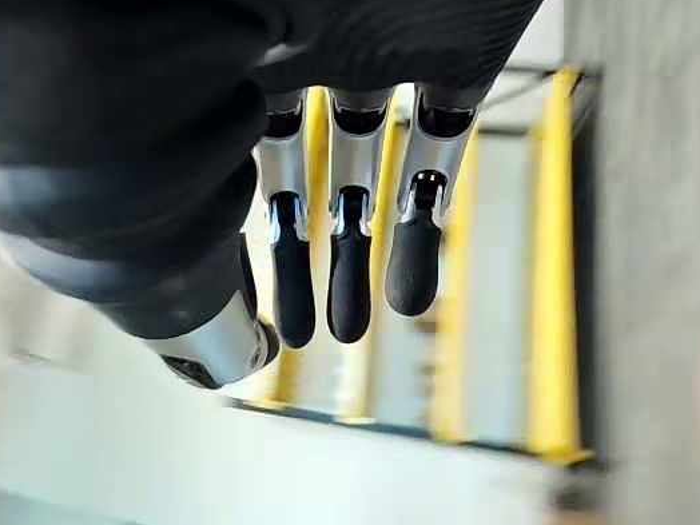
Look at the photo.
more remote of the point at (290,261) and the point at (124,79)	point at (290,261)
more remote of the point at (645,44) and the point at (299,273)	point at (645,44)
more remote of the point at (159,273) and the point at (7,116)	point at (159,273)
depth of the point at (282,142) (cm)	13.3
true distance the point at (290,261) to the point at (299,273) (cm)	0.6
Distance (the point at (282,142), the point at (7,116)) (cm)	9.3
